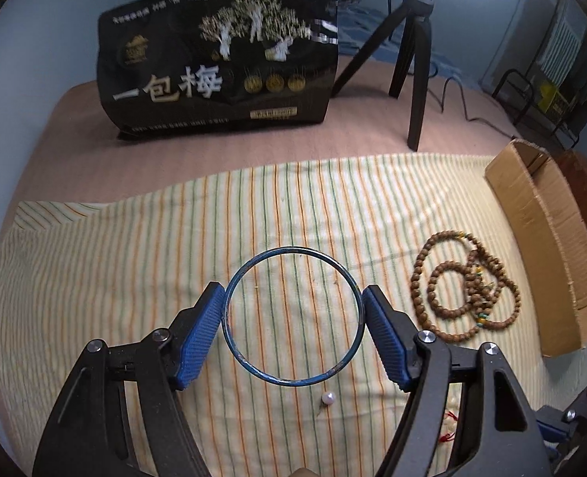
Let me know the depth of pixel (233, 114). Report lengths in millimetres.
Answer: approximately 207 millimetres
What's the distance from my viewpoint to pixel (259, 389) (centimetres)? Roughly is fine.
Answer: approximately 13 centimetres
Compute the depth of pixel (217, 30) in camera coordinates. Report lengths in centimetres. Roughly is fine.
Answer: approximately 15 centimetres
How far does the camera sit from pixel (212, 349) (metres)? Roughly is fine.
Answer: approximately 0.14 metres
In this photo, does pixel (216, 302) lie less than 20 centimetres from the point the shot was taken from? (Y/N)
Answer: Y
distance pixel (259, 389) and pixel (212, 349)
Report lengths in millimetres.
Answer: approximately 39 millimetres
